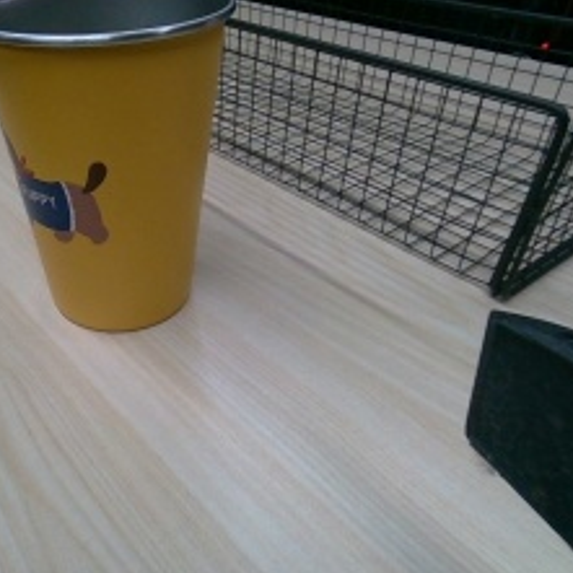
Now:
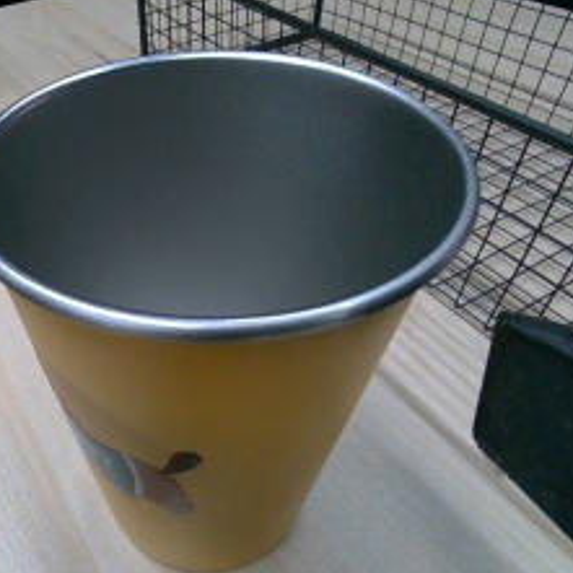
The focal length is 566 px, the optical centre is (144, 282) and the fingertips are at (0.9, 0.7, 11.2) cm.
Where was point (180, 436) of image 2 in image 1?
[92, 146]
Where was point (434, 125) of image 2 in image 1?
out of view
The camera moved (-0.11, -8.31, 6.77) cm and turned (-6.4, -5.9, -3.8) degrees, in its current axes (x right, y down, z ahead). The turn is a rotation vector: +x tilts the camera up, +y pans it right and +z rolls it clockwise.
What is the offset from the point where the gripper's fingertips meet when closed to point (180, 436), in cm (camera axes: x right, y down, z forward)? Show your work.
Same point in image 1: (92, 146)
Lens distortion: small
Corrected for the turn = (92, 146) rotated by (6.4, 5.9, 3.8) degrees = (161, 76)
Disparity in y = 76 - 436 = -360 px
Pixels from centre = 76 - 282 = -206 px
Depth = (focal length × move down - pixels from centre × move ahead) / disparity = (566 × (-8.31) - (-206) × 6.77) / (-360) = (-4703.46 - (-1394.62)) / (-360) = -3308.84 / (-360) = 9.2 cm
Right of the camera = (x - centre x) × depth / focal length = (180 - 144) × 9.2 / 566 = 0.6 cm
Down from the camera = (y - centre y) × depth / focal length = (436 - 282) × 9.2 / 566 = 2.5 cm
From the fingertips = (right, down, depth) - fingertips = (0.6, 2.5, 9.2) - (0.9, 0.7, 11.2) = (-0.3, 1.8, -2.0) cm
Between the fingers? maybe
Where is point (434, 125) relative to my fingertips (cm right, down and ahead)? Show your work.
Same point in image 1: out of view, so can't triangulate
Depth by eye ≈ 9.8 cm
Right of the camera = (x - centre x) × depth / focal length = (434 - 144) × 9.8 / 566 = 5.0 cm
Down from the camera = (y - centre y) × depth / focal length = (125 - 282) × 9.8 / 566 = -2.7 cm
From the fingertips = (right, down, depth) - fingertips = (5.0, -2.7, 9.8) - (0.9, 0.7, 11.2) = (4.1, -3.4, -1.4) cm
Between the fingers? no
